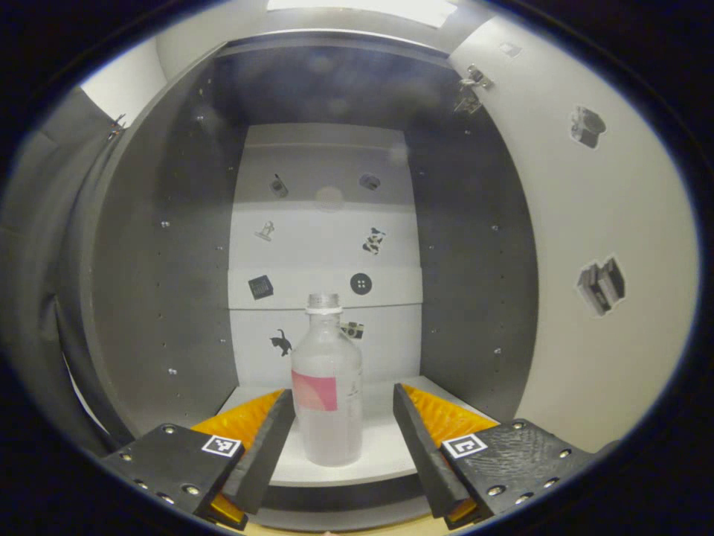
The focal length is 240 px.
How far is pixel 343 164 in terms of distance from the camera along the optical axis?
18.54 inches

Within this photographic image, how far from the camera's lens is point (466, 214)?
0.31 metres

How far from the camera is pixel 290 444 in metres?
0.20

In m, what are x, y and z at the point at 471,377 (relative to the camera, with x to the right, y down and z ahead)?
(0.172, 0.182, 0.288)

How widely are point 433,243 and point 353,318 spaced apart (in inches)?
8.46

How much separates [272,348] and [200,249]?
246mm

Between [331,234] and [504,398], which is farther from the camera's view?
[331,234]

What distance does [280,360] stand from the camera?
402 millimetres

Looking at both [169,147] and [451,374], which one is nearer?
[169,147]

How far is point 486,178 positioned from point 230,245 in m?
0.45

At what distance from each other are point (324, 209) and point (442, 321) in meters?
0.32

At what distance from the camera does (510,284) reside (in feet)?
0.76

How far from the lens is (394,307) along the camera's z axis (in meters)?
0.45

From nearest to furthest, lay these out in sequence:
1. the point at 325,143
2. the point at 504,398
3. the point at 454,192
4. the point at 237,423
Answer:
the point at 237,423, the point at 504,398, the point at 454,192, the point at 325,143

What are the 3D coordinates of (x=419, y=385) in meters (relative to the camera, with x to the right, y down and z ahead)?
(0.122, 0.250, 0.387)

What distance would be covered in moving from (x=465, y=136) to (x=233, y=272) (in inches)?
18.70

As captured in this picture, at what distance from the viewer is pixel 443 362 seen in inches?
14.46

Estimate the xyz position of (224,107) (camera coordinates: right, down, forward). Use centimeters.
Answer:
(-21.7, -31.2, 26.5)

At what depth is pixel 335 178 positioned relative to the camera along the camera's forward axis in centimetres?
46.3

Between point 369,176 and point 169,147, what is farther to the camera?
point 369,176

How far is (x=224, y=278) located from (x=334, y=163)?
1.148ft

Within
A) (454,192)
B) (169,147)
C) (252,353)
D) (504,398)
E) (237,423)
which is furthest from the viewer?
(252,353)

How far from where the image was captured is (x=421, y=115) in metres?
0.39
